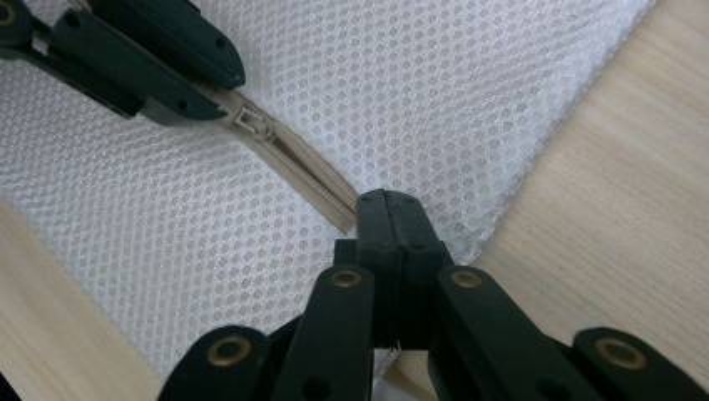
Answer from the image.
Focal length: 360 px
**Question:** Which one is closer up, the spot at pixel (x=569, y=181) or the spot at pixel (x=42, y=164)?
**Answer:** spot at pixel (x=569, y=181)

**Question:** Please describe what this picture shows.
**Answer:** Two dark robotic grippers are positioned at a beige zipper on a white mesh item that rests on a light wood-grain surface.

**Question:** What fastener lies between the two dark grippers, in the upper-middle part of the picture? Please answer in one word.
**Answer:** Zipper

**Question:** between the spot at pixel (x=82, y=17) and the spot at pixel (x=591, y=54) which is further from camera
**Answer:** spot at pixel (x=591, y=54)

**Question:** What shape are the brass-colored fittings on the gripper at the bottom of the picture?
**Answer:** The brass-colored fittings are round.

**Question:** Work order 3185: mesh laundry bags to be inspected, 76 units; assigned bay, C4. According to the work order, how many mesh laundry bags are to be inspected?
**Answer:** The work order calls for 76 units to be inspected.

